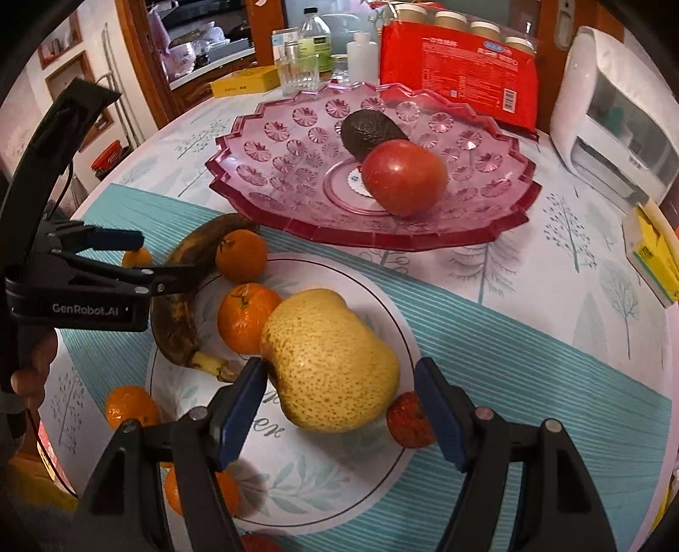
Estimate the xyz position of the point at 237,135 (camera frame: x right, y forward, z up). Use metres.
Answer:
(-0.094, 0.194, 0.144)

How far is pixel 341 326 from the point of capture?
9.9 centimetres

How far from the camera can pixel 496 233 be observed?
0.116m

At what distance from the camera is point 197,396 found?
149 mm

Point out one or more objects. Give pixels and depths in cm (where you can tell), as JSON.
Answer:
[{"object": "red round fruit", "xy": [403, 178], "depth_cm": 16.0}, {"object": "pink dish", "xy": [271, 161], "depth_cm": 21.6}, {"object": "yellow speckled pear", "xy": [331, 361], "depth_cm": 9.3}, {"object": "plate", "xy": [339, 467], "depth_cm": 12.7}, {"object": "small red fruit", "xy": [407, 421], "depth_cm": 11.8}, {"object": "red package", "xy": [458, 77]}]

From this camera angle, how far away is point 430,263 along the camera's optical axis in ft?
0.629

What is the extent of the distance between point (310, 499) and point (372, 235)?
154 mm

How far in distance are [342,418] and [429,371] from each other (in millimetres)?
38

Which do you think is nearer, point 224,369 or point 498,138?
point 224,369

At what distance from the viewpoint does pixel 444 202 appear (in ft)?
0.668

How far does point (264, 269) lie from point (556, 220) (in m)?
0.316

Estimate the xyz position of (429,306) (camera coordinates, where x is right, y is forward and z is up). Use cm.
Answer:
(6.3, 17.4, -1.0)

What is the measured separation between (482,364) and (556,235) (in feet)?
0.604

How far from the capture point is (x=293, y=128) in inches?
9.41

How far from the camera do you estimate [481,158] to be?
0.202 meters

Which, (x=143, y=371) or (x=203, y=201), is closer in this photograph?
(x=143, y=371)

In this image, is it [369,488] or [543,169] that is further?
[543,169]

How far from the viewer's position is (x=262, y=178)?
196 mm
